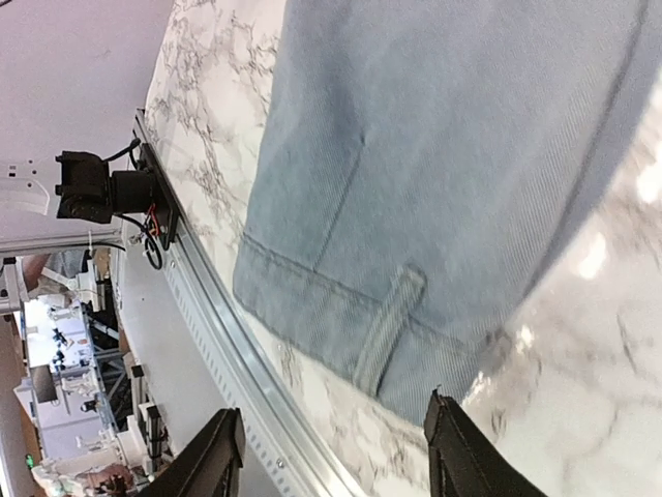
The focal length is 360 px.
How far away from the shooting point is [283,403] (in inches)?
10.65

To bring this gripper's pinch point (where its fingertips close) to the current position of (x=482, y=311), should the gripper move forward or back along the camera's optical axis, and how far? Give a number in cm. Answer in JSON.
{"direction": "forward", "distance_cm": 3.3}

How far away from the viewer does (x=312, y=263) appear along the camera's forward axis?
0.556ft

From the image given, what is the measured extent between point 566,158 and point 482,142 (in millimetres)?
35

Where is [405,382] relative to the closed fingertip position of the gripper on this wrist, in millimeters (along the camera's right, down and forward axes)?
(32, 2, 39)

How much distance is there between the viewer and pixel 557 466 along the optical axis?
0.12m

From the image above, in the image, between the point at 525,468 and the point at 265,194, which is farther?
the point at 265,194

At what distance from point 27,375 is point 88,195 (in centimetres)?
365.2

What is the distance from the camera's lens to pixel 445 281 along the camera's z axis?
5.30 inches

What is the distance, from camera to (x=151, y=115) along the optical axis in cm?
49.6

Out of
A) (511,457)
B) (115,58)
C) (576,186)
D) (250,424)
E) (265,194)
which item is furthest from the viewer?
(115,58)

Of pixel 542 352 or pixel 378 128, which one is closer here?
pixel 542 352

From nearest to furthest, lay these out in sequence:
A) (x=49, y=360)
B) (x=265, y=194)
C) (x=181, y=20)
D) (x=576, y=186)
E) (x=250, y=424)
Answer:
(x=576, y=186) < (x=265, y=194) < (x=250, y=424) < (x=181, y=20) < (x=49, y=360)

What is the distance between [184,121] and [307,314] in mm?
324

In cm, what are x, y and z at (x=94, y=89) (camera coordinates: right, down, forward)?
(-40.0, -27.5, 49.6)

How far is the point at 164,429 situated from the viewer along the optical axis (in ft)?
2.15

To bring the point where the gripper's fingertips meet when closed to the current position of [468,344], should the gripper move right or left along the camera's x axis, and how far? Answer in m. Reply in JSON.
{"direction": "right", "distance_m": 0.053}

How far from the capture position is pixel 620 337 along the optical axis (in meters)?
0.10

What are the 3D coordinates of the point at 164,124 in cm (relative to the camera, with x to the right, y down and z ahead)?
(-21.9, -16.9, 44.4)

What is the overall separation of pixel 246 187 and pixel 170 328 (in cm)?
30.8

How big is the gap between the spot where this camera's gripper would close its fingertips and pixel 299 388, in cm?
16.9

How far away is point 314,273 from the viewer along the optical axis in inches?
6.61

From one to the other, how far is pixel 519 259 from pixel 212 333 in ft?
1.04

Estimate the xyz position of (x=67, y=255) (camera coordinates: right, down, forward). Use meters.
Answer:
(-1.014, 0.035, 1.170)

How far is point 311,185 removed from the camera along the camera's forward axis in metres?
0.17

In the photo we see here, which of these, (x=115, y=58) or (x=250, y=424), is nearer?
(x=250, y=424)

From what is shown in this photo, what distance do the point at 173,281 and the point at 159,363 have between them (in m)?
0.22
